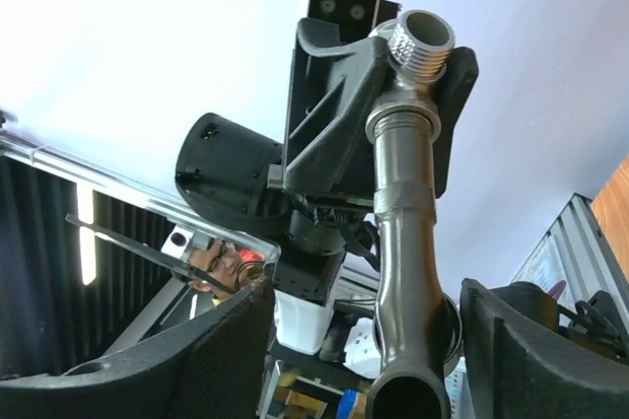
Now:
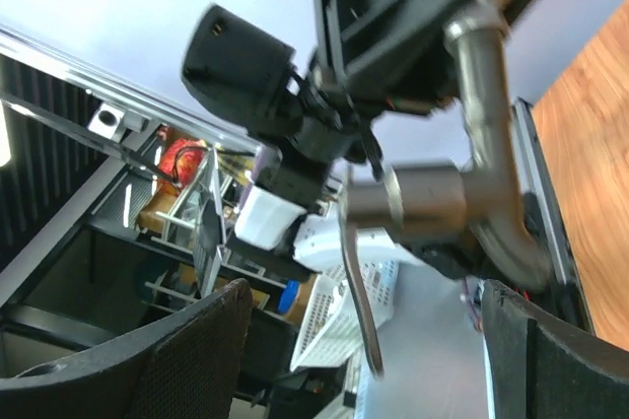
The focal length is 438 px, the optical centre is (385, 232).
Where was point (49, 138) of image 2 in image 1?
[129, 260]
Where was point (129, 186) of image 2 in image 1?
[194, 298]
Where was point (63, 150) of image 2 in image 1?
[139, 270]
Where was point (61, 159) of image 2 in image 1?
[137, 278]
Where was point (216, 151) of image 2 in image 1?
hidden
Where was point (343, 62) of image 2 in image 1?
moved
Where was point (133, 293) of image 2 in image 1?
hidden
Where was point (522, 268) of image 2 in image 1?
moved
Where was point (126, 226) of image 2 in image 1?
hidden
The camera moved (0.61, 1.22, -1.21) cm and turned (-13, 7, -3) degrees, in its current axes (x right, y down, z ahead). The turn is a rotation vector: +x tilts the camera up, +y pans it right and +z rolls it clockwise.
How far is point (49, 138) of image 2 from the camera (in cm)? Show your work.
Match in image 1: (129, 260)
Lens distortion: small
Corrected for the turn = (129, 260) rotated by (13, -7, 3) degrees = (48, 141)
Parallax in y = 141 - 138 = 3 px, too small to triangulate
Estimated depth ≈ 328.7 cm
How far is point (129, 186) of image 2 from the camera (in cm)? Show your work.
Match in image 1: (194, 298)
Lens distortion: small
Corrected for the turn = (194, 298) rotated by (13, -7, 3) degrees = (127, 187)
Parallax in x = 127 - 129 = -2 px, too small to triangulate
Estimated depth ≈ 378.6 cm
